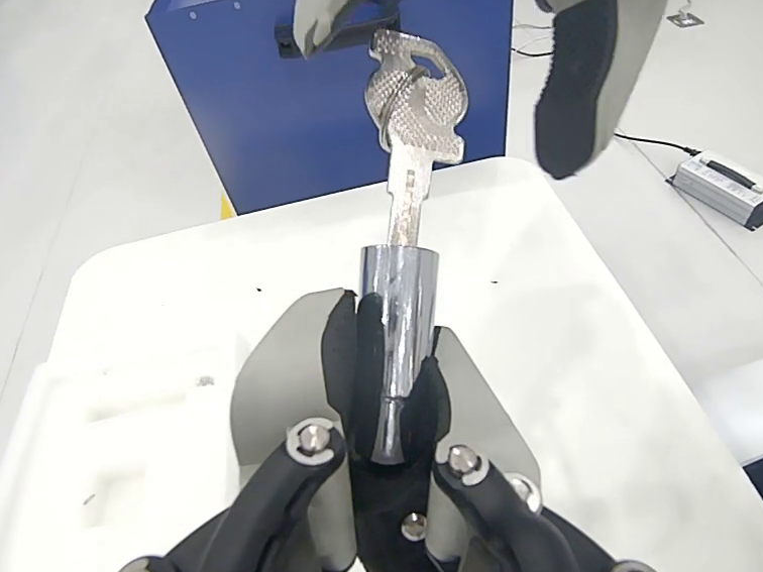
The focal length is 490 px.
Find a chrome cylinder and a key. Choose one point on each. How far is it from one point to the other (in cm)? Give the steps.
Chrome cylinder: pixel (400, 275), depth: about 11.0 cm
Key: pixel (417, 106), depth: about 12.4 cm
Difference across the image: about 4.6 cm
Depth difference = 12.4 - 11.0 = 1.4 cm
Straight-line distance = sqrt(difference across the image^2 + depth difference^2) = sqrt(4.6^2 + 1.4^2) = 4.8 cm
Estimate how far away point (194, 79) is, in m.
0.555
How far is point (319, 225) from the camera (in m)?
0.595
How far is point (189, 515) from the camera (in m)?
0.353
